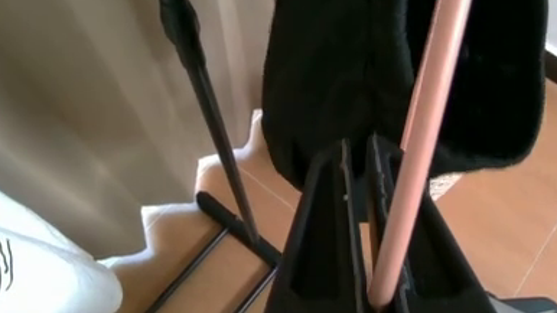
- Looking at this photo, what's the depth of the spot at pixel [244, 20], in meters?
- That's 0.996 m.
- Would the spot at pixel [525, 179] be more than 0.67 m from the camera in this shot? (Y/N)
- Y.
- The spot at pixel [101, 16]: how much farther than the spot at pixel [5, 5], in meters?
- It's 0.120 m deeper.
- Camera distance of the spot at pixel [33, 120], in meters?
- I'd say 0.737 m.
